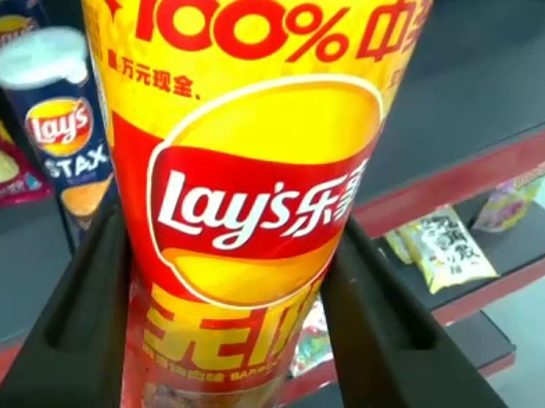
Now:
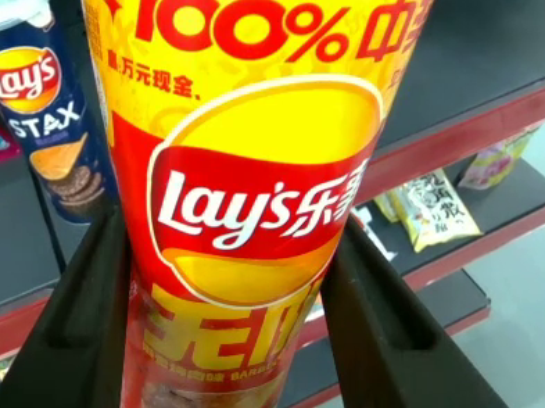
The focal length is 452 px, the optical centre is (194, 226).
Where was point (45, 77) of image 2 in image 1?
[78, 124]
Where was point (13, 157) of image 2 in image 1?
[44, 196]
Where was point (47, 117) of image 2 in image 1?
[79, 159]
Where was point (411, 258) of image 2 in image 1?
[427, 299]
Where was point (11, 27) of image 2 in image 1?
[52, 83]
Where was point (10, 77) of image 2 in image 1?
[49, 124]
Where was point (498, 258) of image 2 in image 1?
[520, 305]
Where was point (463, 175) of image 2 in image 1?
[477, 218]
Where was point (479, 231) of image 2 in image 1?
[495, 273]
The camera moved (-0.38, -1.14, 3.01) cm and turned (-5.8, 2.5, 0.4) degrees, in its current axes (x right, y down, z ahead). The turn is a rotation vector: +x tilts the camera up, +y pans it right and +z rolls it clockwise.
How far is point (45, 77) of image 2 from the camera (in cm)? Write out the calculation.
In image 1: (78, 124)
Lens distortion: small
Without the rotation = (78, 124) rotated by (5.8, -2.5, -0.4) degrees = (52, 74)
Shift in x = 52 − 45 = 7 px, too small to triangulate
Depth ≈ 28.9 cm
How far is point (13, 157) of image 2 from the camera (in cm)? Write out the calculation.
In image 1: (44, 196)
Lens distortion: small
Without the rotation = (44, 196) rotated by (5.8, -2.5, -0.4) degrees = (19, 150)
Shift in y = 150 − 157 = -7 px, too small to triangulate
Depth ≈ 46.0 cm
